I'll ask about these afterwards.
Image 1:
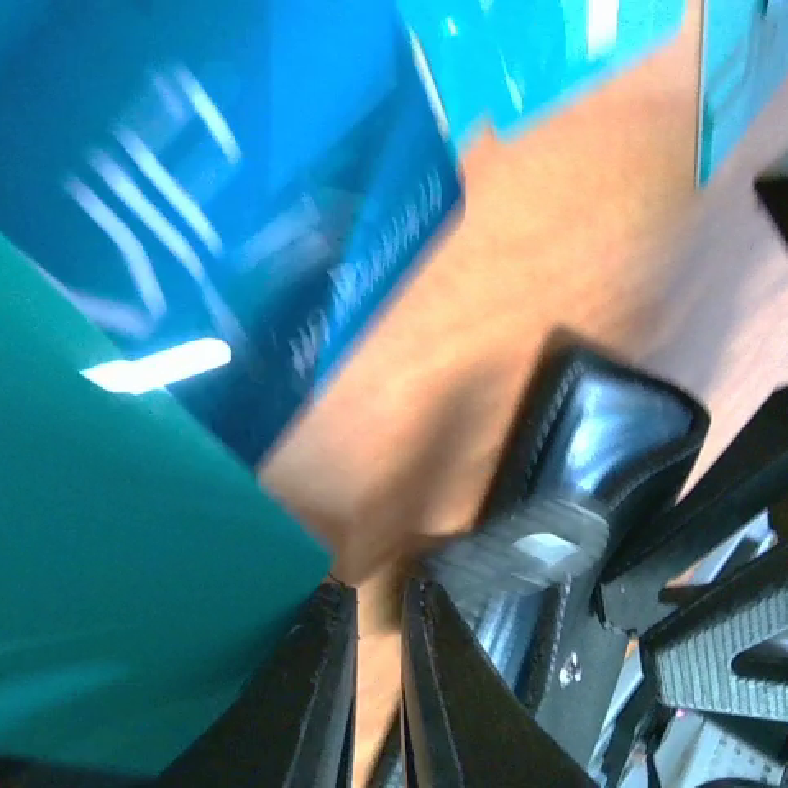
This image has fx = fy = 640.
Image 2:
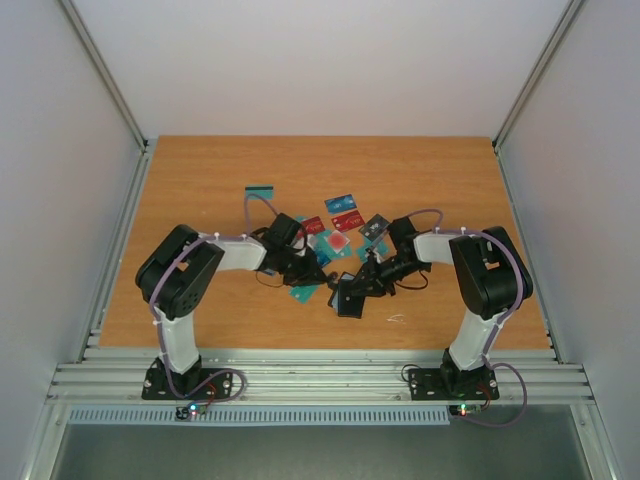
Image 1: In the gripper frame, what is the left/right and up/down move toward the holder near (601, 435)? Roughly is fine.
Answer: right 2 inches / up 0 inches
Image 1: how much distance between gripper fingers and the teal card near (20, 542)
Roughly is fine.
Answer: 2 inches
